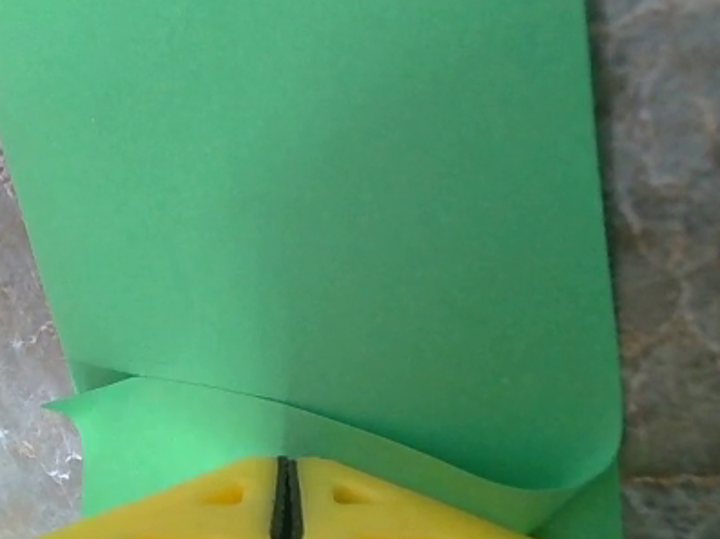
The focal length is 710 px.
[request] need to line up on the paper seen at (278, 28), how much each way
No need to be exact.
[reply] left: 0 in, up: 2 in
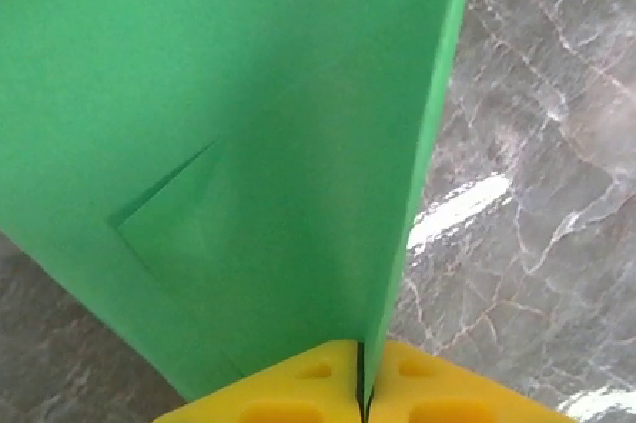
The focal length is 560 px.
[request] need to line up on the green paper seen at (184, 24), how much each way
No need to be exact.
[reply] left: 1 in, up: 2 in
